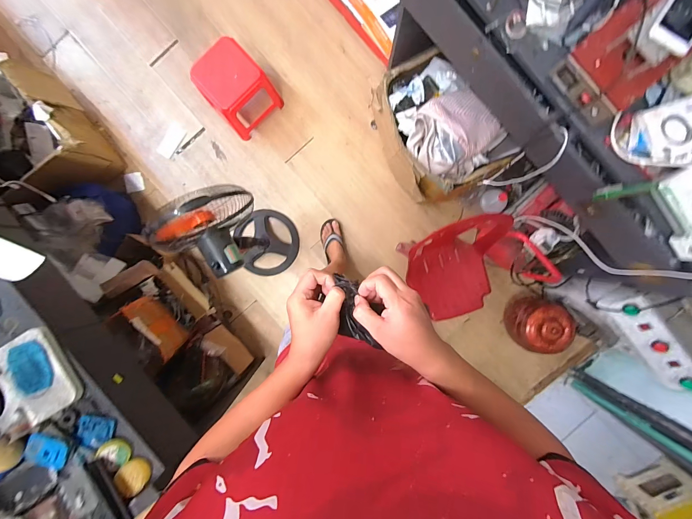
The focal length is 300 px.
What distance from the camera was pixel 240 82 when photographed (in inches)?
47.44

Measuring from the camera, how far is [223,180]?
1456 mm

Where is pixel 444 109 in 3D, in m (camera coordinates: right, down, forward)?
(0.367, -0.560, 1.104)

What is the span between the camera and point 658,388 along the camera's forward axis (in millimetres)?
1061

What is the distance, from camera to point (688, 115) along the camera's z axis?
60.3 cm

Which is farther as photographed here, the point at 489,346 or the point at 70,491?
the point at 489,346

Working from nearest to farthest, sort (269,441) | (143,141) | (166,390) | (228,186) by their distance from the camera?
1. (269,441)
2. (228,186)
3. (166,390)
4. (143,141)

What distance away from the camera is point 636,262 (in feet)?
2.484

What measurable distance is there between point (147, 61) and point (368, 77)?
1.053m

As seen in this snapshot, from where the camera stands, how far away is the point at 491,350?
1.423 metres

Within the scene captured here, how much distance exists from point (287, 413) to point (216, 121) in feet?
4.889

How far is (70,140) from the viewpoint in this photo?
3.773 ft

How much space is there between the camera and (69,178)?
119.5 cm

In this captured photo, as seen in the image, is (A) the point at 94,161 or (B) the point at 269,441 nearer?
(B) the point at 269,441

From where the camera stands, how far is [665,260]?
0.705 metres

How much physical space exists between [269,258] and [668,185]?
134.1 centimetres

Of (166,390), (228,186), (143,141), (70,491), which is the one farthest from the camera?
(143,141)

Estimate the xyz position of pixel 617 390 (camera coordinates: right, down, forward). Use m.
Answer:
(1.096, 0.528, 1.192)

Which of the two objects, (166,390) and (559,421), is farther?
(559,421)

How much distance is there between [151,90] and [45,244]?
83.4cm

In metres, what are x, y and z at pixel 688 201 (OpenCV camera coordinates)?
(0.692, -0.118, 0.596)

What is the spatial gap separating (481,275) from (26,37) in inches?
89.82

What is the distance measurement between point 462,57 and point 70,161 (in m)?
1.464
